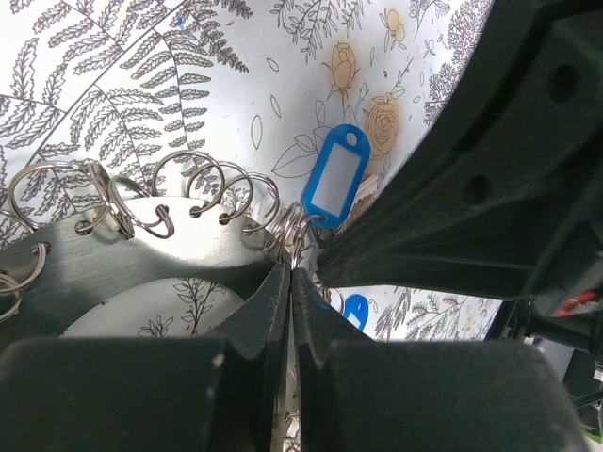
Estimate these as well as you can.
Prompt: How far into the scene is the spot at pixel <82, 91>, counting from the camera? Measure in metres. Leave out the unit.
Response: 0.101

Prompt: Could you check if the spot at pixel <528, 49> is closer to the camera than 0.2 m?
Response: yep

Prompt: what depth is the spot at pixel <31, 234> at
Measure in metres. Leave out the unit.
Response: 0.098

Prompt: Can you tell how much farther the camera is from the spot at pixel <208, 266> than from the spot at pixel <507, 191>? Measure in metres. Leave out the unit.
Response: 0.041

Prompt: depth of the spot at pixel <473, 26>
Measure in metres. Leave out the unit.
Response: 0.233

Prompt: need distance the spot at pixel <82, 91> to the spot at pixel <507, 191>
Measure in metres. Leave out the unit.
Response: 0.116

